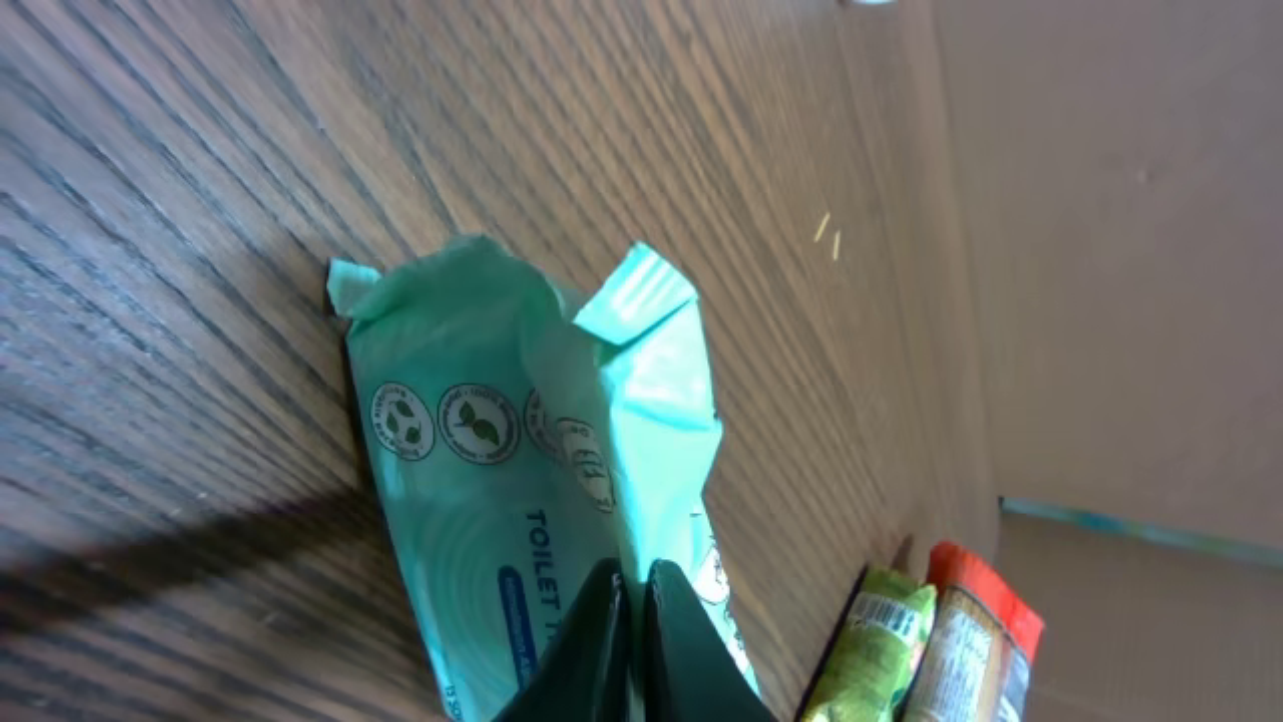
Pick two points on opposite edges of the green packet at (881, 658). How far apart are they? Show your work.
Physical size ≈ 4.0 cm
Edge pixels: (837, 640), (914, 673)
Size in pixels = sqrt((914 - 837)^2 + (673 - 640)^2) = 84 px
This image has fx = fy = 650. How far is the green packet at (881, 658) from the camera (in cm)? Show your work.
Distance from the camera = focal length * physical size / size in pixels = 650 * 4.0 / 84 = 31.0 cm
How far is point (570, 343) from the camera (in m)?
0.088
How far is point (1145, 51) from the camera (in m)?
0.379
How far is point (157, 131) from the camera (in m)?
0.095
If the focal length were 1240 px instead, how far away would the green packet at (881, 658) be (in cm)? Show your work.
Distance from the camera = focal length * physical size / size in pixels = 1240 * 4.0 / 84 = 59.0 cm
